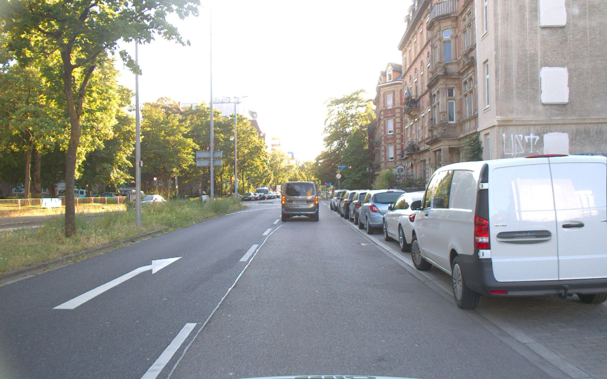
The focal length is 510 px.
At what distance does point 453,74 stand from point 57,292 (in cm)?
2956

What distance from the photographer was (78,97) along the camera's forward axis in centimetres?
1327

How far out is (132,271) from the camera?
9.33m

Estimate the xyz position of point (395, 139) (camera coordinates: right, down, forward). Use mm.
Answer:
(12187, -6246, 71723)

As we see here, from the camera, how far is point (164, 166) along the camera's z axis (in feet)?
215

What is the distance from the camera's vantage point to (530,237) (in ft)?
19.2

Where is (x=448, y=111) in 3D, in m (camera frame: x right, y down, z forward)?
(9.06, -4.61, 33.03)

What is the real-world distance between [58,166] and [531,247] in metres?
50.4

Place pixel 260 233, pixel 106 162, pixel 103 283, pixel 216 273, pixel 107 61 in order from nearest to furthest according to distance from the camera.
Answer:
pixel 103 283, pixel 216 273, pixel 107 61, pixel 260 233, pixel 106 162

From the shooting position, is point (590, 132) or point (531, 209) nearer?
point (531, 209)

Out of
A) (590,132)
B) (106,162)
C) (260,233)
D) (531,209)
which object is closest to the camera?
(531,209)

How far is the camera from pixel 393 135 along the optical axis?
71940 mm

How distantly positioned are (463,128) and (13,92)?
31.2 metres

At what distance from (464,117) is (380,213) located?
1665 centimetres

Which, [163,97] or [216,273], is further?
[163,97]

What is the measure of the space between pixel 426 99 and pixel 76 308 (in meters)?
39.4

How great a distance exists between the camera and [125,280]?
8414 millimetres

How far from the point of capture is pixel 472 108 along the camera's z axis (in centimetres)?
3046

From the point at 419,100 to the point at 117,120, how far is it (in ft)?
88.9

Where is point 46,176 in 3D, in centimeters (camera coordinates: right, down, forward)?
(-2453, -90, 4775)

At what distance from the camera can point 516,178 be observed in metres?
5.95

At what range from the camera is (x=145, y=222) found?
735 inches

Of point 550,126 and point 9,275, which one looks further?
point 550,126
